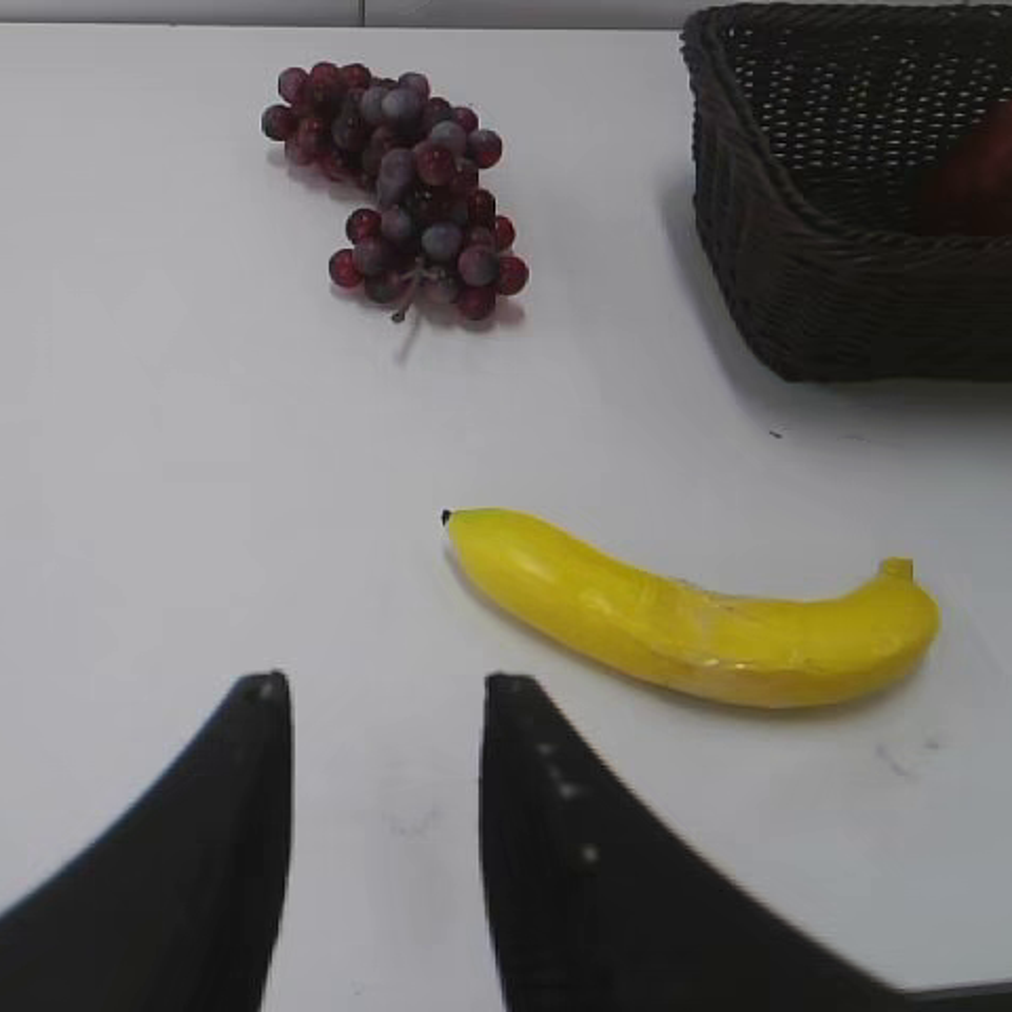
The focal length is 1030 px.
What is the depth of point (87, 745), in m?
0.321
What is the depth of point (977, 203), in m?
0.453
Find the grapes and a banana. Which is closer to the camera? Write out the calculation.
Grapes: pixel (405, 188), depth ≈ 43.6 cm
Banana: pixel (701, 620), depth ≈ 32.9 cm
Comparison: 32.9 < 43.6
Closer to the camera: banana
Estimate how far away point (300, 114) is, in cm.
49.2
